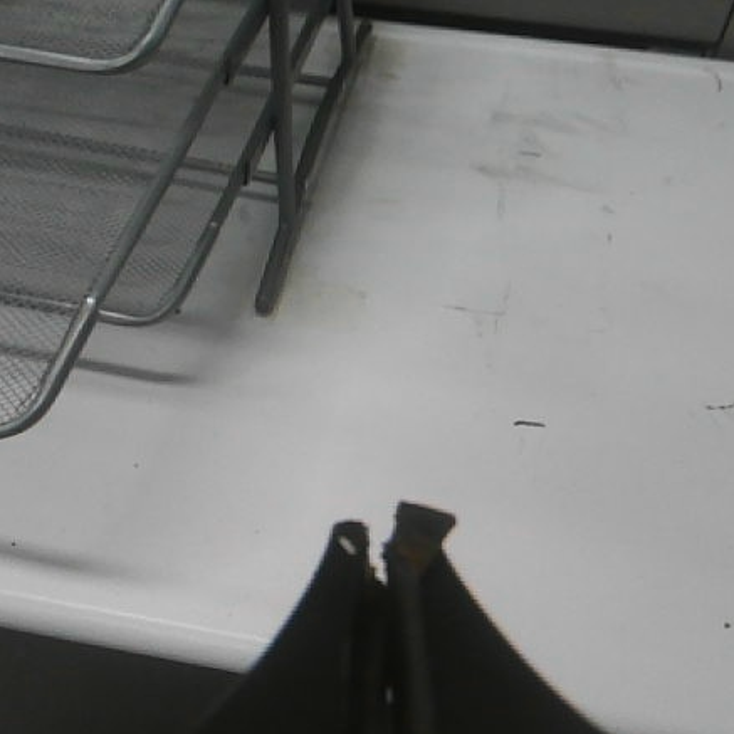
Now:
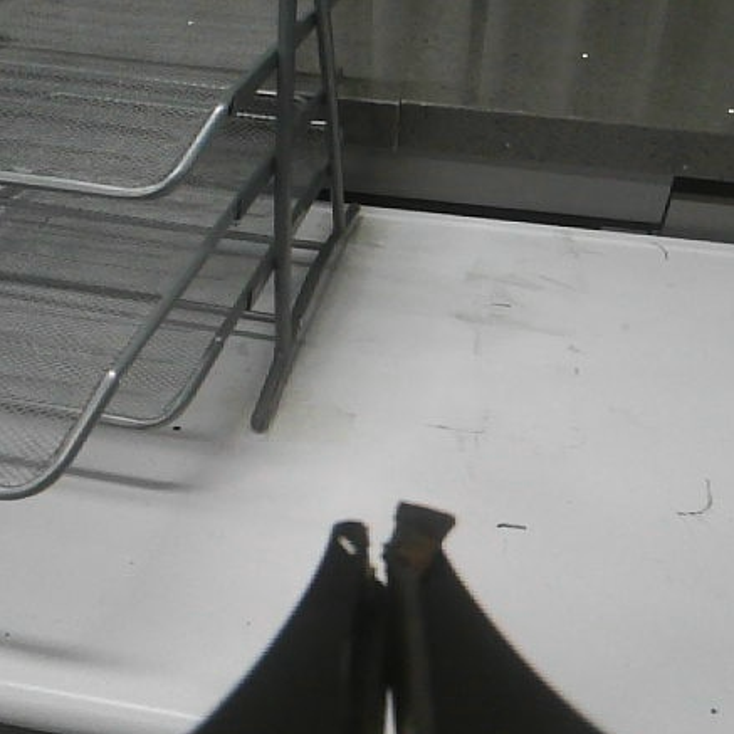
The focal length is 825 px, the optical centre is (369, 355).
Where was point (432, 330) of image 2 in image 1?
[452, 186]
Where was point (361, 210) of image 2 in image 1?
[375, 28]
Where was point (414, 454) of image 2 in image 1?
[428, 339]
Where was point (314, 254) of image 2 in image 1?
[322, 92]
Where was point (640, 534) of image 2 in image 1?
[665, 432]
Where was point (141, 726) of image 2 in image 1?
[154, 639]
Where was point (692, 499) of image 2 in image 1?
[724, 391]
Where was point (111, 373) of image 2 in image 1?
[90, 300]
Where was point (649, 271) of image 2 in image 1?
[699, 107]
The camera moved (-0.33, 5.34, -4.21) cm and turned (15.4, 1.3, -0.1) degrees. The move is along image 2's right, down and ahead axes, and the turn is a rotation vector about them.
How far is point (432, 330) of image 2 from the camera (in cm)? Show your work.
Match in image 1: (452, 186)
Lens distortion: small
With the camera's turn undone = (452, 186) rotated by (-15.4, -1.3, 0.1) degrees = (432, 410)
Parallax in y = 410 − 330 = 80 px
Pixels from centre = 410 − 355 = 55 px
Depth = (focal length × move down − pixels from centre × move ahead) ÷ parallax = (825 × 5.34 − 55 × (-4.21)) ÷ 80 = (4405.5 − (-231.55)) ÷ 80 = 4637.05 ÷ 80 = 58.0 cm
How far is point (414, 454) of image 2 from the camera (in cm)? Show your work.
Match in image 1: (428, 339)
Lens distortion: small
With the camera's turn undone = (428, 339) rotated by (-15.4, -1.3, 0.1) degrees = (411, 565)
Parallax in y = 565 − 454 = 111 px
Pixels from centre = 565 − 355 = 210 px
Depth = (focal length × move down − pixels from centre × move ahead) ÷ parallax = (825 × 5.34 − 210 × (-4.21)) ÷ 111 = (4405.5 − (-884.1)) ÷ 111 = 5289.6 ÷ 111 = 47.7 cm
